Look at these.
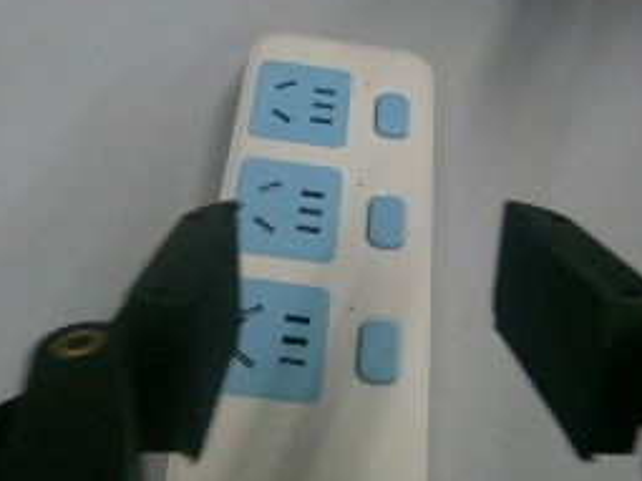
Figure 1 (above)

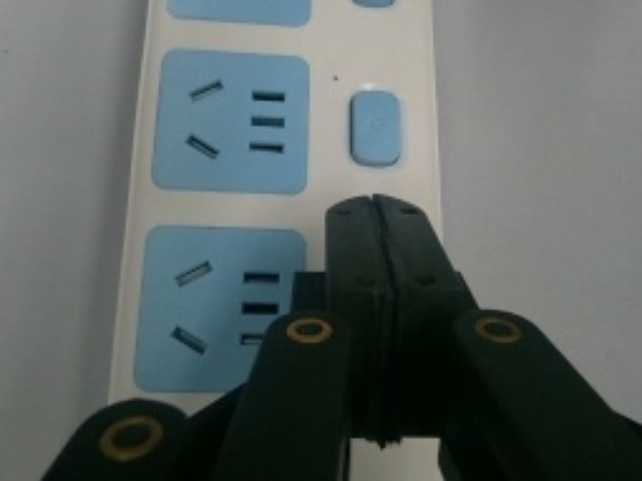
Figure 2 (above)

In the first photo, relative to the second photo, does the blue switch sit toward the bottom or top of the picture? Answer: bottom
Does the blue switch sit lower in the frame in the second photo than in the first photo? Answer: no
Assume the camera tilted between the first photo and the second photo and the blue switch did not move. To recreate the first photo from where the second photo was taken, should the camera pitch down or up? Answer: up
